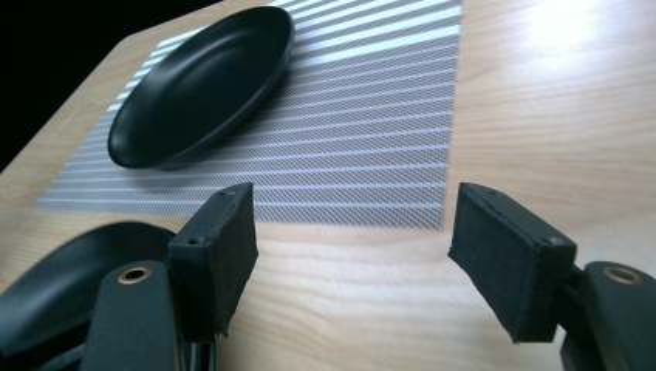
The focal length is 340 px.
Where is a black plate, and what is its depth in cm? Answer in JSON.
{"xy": [203, 85], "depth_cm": 35.5}
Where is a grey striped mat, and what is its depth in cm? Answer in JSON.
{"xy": [372, 132], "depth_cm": 22.0}
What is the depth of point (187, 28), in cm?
51.0
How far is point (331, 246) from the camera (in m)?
0.19
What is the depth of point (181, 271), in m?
0.07
